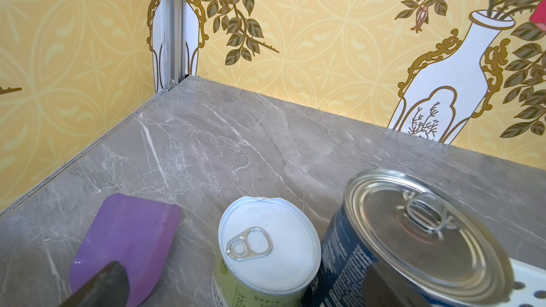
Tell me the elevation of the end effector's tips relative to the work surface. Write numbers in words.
one hundred twenty-two millimetres
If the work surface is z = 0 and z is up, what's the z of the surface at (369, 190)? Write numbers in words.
one hundred nine millimetres
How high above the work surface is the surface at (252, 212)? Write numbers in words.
sixty-one millimetres
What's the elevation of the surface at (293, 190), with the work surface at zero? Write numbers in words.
zero millimetres
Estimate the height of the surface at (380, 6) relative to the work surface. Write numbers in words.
one hundred eighty-five millimetres
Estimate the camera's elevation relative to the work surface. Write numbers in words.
two hundred sixteen millimetres
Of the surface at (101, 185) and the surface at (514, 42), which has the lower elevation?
the surface at (101, 185)
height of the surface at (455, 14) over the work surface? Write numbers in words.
one hundred ninety-four millimetres
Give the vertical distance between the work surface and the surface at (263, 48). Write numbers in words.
seventy-eight millimetres
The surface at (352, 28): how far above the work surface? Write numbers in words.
one hundred forty-four millimetres
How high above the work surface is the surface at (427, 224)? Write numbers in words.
one hundred eight millimetres
